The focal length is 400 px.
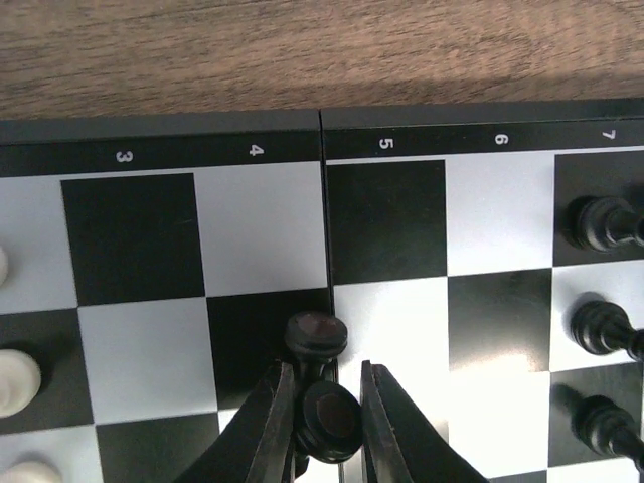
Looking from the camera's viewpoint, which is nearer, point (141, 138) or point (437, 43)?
point (141, 138)

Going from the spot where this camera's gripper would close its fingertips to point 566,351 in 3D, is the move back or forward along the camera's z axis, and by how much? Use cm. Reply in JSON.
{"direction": "forward", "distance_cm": 2.1}

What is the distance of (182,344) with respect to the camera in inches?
4.02

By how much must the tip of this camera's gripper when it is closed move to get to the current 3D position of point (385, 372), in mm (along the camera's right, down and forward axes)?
(12, -7, -10)

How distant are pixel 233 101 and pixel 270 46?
18 mm

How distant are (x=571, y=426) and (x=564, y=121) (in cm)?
9.1

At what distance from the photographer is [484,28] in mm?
117

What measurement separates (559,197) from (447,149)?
0.036m

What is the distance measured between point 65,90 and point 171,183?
0.143ft

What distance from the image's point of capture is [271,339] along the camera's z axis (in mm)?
105

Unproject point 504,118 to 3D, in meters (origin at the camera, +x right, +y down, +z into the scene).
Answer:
(0.048, -0.034, 0.105)

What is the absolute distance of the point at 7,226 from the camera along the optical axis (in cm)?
9.4

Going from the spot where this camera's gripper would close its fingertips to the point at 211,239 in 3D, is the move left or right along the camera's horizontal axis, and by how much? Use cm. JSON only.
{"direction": "left", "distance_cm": 3.0}

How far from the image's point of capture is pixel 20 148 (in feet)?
0.303

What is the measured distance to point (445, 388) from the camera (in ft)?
0.370

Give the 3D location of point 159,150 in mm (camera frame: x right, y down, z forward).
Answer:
(-41, -23, 96)

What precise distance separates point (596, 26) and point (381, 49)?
0.225 ft

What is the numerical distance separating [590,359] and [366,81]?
4.20 inches

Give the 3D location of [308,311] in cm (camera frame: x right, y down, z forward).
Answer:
(-0.5, 1.7, 10.3)

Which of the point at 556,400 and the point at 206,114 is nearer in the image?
the point at 206,114

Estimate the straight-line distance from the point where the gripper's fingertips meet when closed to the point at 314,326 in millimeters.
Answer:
15

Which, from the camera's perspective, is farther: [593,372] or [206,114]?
[593,372]

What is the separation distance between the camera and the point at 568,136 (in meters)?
0.107

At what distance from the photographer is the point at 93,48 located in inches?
4.17

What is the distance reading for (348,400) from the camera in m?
0.072
